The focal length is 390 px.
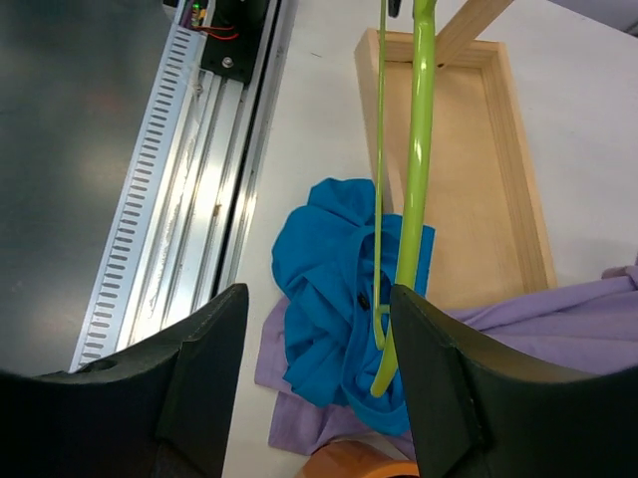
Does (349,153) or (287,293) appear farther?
(349,153)

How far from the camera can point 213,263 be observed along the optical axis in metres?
0.483

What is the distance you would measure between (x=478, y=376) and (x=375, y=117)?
519 mm

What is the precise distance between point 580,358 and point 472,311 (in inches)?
5.88

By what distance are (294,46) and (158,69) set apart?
196mm

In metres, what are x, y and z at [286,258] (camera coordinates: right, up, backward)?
(-0.041, -0.017, -0.442)

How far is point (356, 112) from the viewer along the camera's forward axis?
1.892 ft

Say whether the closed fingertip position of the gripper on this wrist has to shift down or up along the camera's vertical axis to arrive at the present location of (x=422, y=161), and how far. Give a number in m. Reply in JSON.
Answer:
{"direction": "up", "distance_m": 0.060}

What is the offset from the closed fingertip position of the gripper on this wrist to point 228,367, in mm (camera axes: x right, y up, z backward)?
(-27, -19, 30)

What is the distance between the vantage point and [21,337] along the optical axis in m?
0.415

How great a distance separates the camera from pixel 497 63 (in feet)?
2.004

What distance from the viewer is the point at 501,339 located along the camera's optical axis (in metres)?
0.394

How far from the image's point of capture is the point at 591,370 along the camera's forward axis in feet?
1.046

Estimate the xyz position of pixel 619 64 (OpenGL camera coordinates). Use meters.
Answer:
(0.578, 0.350, -0.753)

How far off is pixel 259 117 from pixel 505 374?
525 mm

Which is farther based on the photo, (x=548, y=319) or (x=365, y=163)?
(x=365, y=163)

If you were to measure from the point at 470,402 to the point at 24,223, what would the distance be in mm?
519

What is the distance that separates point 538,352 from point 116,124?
534 mm

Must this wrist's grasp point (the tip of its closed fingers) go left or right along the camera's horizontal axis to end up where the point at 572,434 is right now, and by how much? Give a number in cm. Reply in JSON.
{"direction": "right", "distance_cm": 3.2}

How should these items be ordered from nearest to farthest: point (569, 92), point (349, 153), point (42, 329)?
point (42, 329), point (349, 153), point (569, 92)

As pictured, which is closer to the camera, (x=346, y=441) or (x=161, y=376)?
(x=161, y=376)

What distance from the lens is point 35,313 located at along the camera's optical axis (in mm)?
423

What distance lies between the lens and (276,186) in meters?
0.523

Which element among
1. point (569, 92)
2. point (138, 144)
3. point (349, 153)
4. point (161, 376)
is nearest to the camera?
point (161, 376)

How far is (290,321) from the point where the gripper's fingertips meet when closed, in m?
0.285

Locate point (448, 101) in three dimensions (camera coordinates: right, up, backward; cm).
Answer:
(19.9, 22.6, -61.6)

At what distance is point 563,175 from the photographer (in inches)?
26.00
